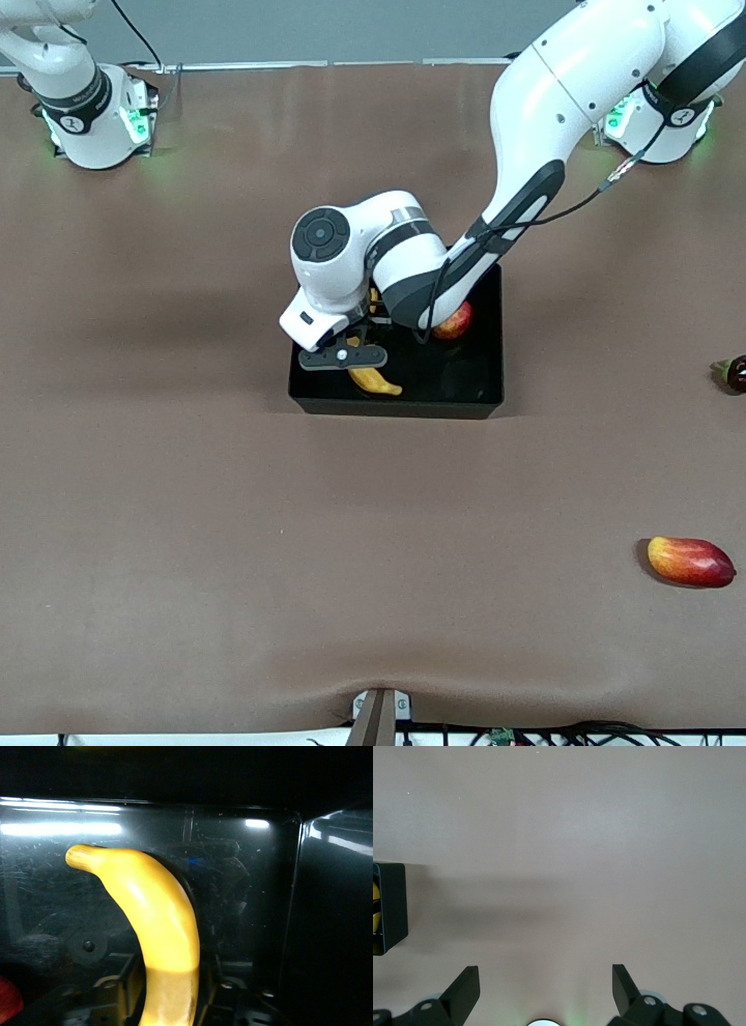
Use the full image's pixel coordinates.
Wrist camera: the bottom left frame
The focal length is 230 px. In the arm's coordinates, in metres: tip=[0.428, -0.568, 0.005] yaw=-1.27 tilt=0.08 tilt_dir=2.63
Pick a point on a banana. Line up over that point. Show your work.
Banana: at (157, 915)
Spot straight below the gripper: (174, 974)
Offset right in the image ≈ -0.004 m
Offset up in the image ≈ 0.052 m
Image right, in the arm's axes = (cos(yaw), sin(yaw)) = (cos(-1.27), sin(-1.27)) = (0.296, -0.955)
Image up, in the arm's axes = (-sin(yaw), cos(yaw)) = (0.955, 0.296)
Move = offset right × image right + offset up × image up = -0.004 × (0.296, -0.955) + 0.052 × (0.955, 0.296) = (0.048, 0.019) m
Goal = tip + move = (0.428, -0.568) + (0.048, 0.019) = (0.476, -0.549) m
Distance to move = √(0.048² + 0.019²) = 0.052 m
Lined up before the move (within 0.02 m)? 0.052 ≥ 0.02, so no
